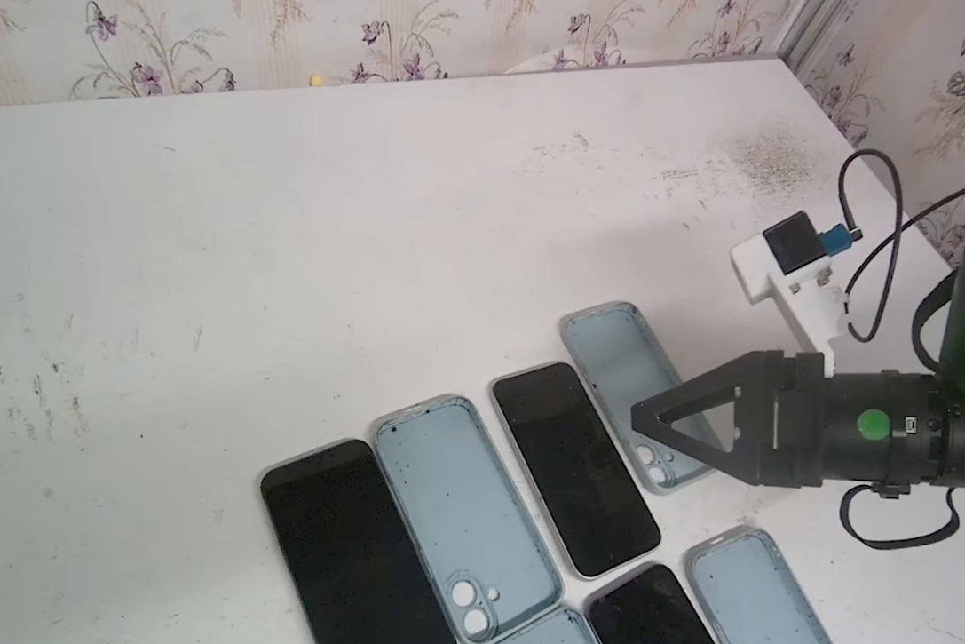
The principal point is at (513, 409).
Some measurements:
Locate the black phone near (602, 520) in 3D relative to the camera. Output x, y, z in cm, where the axes are x right, y down, z forward. Answer: (6.7, 7.2, 41.2)
